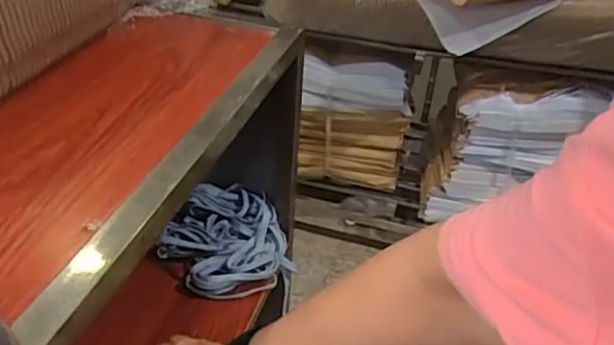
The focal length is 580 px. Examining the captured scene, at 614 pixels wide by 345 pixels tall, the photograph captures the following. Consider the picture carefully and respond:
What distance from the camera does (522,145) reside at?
4.121ft

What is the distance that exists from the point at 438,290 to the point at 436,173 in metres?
1.017

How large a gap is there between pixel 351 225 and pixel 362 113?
321 millimetres

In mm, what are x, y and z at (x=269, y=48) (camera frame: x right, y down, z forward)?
(-43, -141, 660)

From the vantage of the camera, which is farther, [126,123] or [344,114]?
[344,114]

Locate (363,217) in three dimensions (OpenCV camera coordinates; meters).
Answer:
(0.149, 0.120, 1.536)

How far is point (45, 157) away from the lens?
46.5 cm

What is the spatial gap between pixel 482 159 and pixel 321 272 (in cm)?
47.3

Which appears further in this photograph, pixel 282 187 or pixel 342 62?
pixel 342 62

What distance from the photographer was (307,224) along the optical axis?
156.0 cm

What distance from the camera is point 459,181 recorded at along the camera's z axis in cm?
133.3

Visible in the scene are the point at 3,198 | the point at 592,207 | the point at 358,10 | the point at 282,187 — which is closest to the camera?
the point at 592,207

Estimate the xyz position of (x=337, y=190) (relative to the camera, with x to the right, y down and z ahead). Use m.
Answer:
(0.079, 0.048, 1.525)

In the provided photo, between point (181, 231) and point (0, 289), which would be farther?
point (181, 231)

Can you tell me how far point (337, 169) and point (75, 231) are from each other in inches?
44.06

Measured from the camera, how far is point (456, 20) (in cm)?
106.4

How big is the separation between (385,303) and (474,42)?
0.789 metres

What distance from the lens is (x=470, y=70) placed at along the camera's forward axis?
136.6cm

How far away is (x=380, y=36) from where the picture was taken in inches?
48.70

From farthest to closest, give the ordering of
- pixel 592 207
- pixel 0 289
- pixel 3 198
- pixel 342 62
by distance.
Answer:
pixel 342 62, pixel 3 198, pixel 0 289, pixel 592 207

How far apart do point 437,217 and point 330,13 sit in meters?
0.536

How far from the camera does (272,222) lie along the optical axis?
0.822 meters

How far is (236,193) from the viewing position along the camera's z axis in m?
0.849
